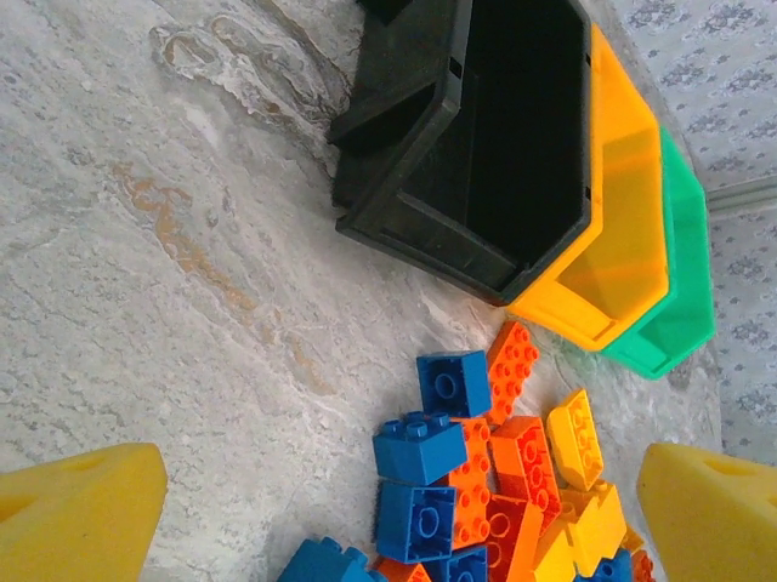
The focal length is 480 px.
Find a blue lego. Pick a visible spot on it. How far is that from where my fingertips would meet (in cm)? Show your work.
Where the fingertips would meet: pixel (401, 470), depth ≈ 9.3 cm
Blue lego: pixel (419, 449), depth ≈ 20.8 cm
Forward = object depth - fingertip depth = 20.8 - 9.3 = 11.5 cm
Right of the fingertips ≈ 1.0 cm
Down from the fingertips ≈ 3.4 cm
Distance = sqrt(forward^2 + right^2 + down^2) = sqrt(11.5^2 + 1.0^2 + 3.4^2) = 12.0 cm
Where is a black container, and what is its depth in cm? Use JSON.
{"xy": [463, 136], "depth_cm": 31.3}
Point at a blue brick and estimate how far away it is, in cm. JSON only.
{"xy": [414, 514], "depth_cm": 21.6}
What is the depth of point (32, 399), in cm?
14.1
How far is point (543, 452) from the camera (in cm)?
29.9
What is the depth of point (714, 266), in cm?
84.1
